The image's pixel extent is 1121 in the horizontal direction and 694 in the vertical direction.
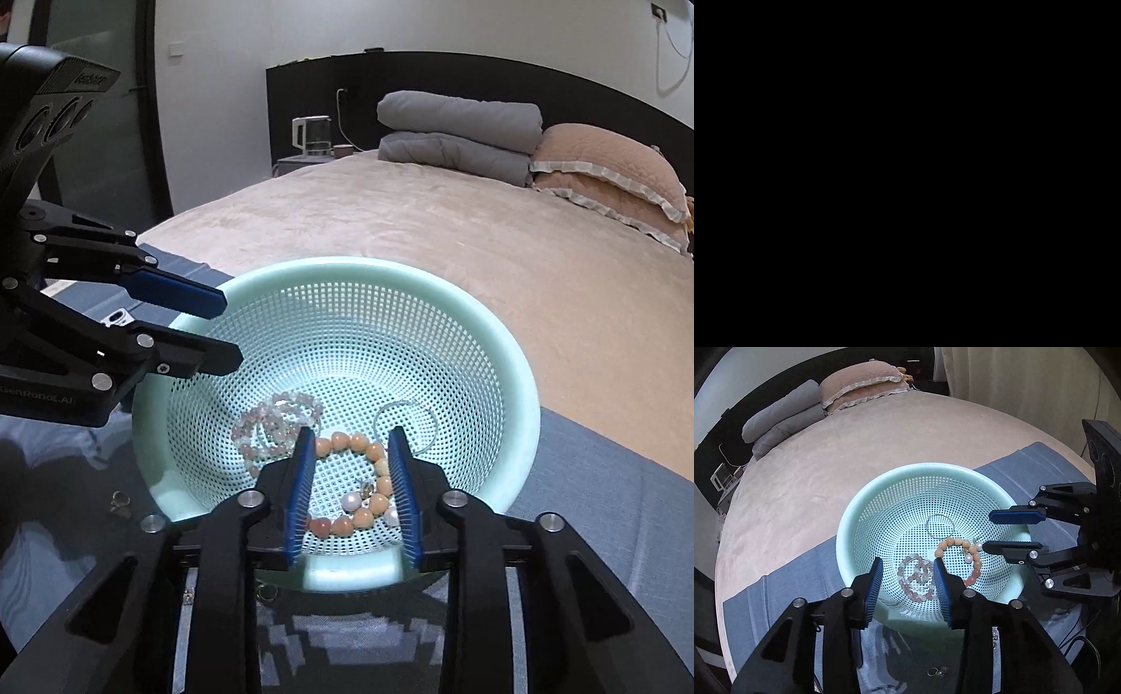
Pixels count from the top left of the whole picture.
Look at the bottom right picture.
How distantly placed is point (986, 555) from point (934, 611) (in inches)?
4.04

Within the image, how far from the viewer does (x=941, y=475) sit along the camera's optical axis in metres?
0.222

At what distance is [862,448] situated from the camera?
0.435 meters

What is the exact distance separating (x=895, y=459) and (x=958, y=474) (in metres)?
0.208

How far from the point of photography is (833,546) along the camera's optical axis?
9.81 inches

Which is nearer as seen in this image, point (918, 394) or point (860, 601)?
point (860, 601)

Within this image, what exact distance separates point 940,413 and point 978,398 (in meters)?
0.958

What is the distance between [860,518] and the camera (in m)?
0.188

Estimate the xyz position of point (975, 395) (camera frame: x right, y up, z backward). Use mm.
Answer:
(622, 1131, -1069)

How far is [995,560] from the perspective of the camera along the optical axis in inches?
7.24

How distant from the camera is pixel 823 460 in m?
0.435

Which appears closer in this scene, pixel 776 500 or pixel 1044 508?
pixel 1044 508

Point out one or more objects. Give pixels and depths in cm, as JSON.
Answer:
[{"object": "round mint-green perforated plastic basket", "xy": [865, 518], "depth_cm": 19.8}]

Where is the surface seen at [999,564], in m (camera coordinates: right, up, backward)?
(0.113, -0.053, -0.174)

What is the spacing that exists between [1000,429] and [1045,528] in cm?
42.4

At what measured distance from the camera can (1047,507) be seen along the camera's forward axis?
0.384 ft

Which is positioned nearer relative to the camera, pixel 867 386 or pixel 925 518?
pixel 925 518

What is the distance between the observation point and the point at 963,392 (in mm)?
1140
